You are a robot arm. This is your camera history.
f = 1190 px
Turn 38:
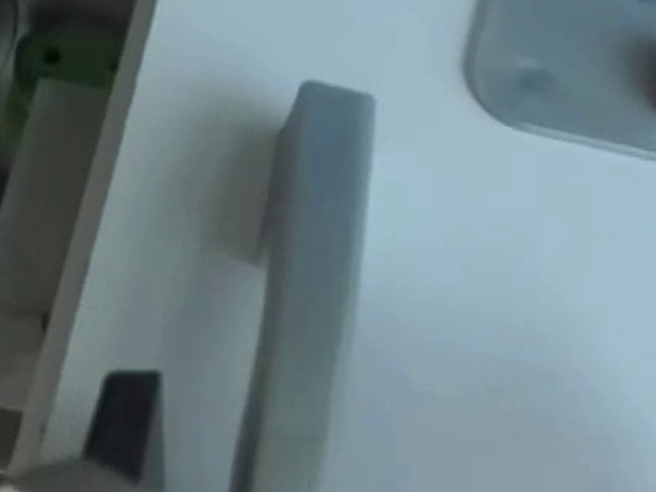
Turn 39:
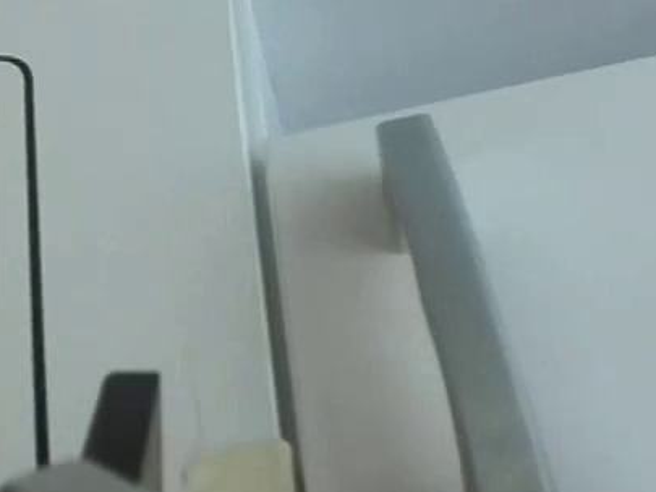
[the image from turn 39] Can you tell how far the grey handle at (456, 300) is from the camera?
From the lens, the grey handle at (456, 300) is about 20.5 centimetres away.

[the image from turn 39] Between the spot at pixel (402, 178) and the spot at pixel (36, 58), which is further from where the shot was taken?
Measured from the camera, the farther of the spot at pixel (36, 58) and the spot at pixel (402, 178) is the spot at pixel (36, 58).

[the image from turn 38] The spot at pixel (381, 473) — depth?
Relative to the camera, the spot at pixel (381, 473) sits at a depth of 19.4 centimetres.

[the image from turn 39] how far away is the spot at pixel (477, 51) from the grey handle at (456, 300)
The segment joining the grey handle at (456, 300) and the spot at pixel (477, 51) has a length of 21.2 centimetres.

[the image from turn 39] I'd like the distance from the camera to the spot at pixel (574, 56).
The z-distance from the camera to the spot at pixel (574, 56) is 40.5 centimetres.

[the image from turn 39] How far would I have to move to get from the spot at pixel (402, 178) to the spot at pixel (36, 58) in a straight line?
The spot at pixel (402, 178) and the spot at pixel (36, 58) sit about 15.3 centimetres from each other.

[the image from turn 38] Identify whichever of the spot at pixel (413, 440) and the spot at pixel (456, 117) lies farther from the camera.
Comparing the spot at pixel (413, 440) with the spot at pixel (456, 117), the object at greater depth is the spot at pixel (456, 117).

